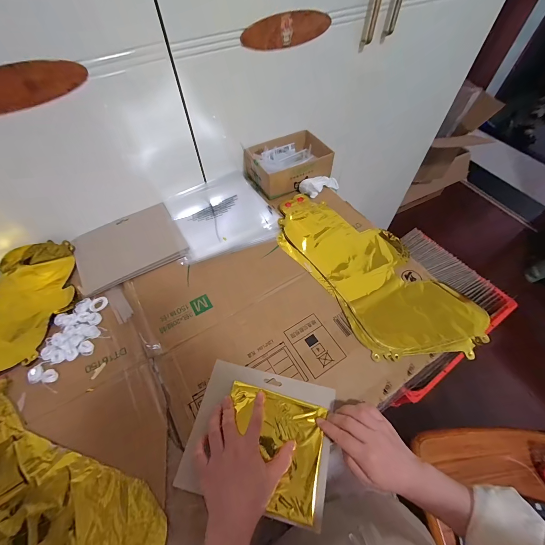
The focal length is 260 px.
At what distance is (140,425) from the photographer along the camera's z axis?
14.65 inches

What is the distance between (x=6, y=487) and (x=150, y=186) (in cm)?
54.1

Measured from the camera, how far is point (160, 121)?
1.658 feet

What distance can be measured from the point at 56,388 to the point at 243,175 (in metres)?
0.569

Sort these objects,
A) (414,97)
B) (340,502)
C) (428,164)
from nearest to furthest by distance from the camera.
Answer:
(340,502), (414,97), (428,164)

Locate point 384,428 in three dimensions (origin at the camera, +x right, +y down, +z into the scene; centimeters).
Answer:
(14.8, 20.6, 34.3)

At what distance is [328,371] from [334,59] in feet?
4.778

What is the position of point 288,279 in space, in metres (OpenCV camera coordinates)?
(0.031, 0.013, 0.500)

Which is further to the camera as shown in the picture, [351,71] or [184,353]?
[351,71]

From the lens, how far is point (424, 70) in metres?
1.020

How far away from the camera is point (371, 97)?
1241mm

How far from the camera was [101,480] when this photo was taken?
13.26 inches

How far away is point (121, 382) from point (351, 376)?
0.358 meters

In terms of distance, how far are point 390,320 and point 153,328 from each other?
16.18 inches

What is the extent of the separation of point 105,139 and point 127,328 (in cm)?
34.9

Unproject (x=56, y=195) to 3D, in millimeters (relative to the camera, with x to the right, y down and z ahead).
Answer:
(-413, -147, 496)

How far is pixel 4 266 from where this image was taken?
521 millimetres

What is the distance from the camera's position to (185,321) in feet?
1.507

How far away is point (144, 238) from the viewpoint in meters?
0.564

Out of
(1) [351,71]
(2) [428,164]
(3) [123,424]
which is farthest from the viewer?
(2) [428,164]

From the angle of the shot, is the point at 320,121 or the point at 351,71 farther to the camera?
the point at 320,121

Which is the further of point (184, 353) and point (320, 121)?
point (320, 121)

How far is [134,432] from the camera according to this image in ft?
1.203
